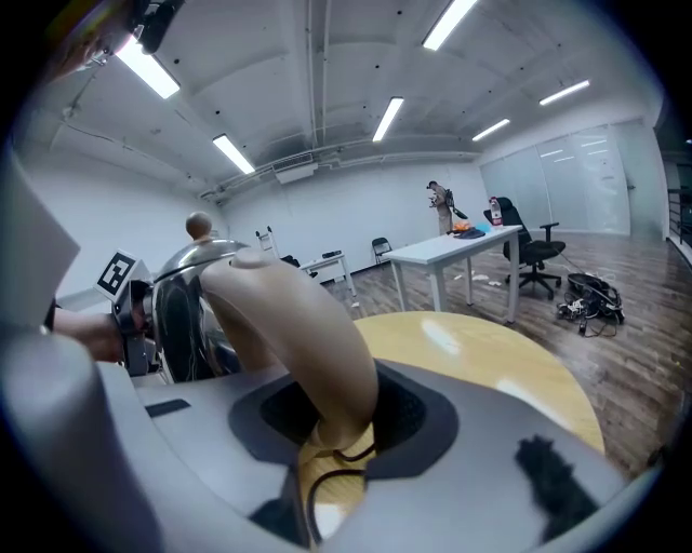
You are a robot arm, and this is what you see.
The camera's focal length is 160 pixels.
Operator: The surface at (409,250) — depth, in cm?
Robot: It's 111.0 cm away.
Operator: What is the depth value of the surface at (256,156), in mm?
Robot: 2850 mm or so.
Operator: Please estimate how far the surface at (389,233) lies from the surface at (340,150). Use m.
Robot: approx 2.359 m
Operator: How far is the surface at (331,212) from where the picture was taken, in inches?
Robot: It's 155.5 in away.
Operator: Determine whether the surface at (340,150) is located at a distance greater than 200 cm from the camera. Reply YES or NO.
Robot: YES
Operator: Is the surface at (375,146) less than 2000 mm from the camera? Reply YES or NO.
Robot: NO
